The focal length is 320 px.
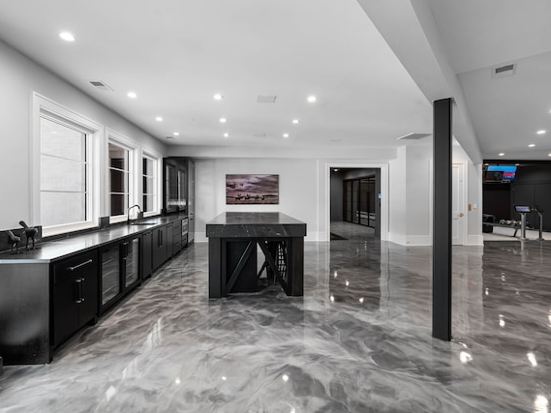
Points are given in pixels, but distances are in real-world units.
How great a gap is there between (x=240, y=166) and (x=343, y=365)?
23.5 feet

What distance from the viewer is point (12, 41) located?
2653mm

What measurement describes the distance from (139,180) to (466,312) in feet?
18.0

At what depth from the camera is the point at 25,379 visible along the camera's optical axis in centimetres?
213

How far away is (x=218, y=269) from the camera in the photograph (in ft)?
13.1

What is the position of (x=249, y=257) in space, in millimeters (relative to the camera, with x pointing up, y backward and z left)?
(-678, -4214, 350)

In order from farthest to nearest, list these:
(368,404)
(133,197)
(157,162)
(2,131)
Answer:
(157,162)
(133,197)
(2,131)
(368,404)

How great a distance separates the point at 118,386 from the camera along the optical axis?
2.07m

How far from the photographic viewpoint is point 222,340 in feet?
9.10

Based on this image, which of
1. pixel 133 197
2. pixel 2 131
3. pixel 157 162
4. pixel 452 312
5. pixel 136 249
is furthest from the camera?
pixel 157 162

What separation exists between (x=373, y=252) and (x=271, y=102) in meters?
4.40

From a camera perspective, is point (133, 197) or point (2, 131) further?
point (133, 197)

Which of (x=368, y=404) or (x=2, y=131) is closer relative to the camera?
(x=368, y=404)

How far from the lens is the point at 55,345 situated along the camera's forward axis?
2.40 metres

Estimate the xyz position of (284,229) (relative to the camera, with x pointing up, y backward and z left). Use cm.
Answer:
(-28, -380, -10)

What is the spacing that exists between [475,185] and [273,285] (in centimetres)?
713

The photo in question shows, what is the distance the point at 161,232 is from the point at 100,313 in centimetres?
230

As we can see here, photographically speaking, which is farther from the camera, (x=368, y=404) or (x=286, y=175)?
(x=286, y=175)

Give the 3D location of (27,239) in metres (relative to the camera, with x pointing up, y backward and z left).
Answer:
(-0.28, -2.68, 2.13)

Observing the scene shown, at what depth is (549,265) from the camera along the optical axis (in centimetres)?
614

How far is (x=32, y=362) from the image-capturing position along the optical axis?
232 cm

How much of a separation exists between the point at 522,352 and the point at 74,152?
17.1 feet

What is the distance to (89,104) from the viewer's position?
4121 millimetres
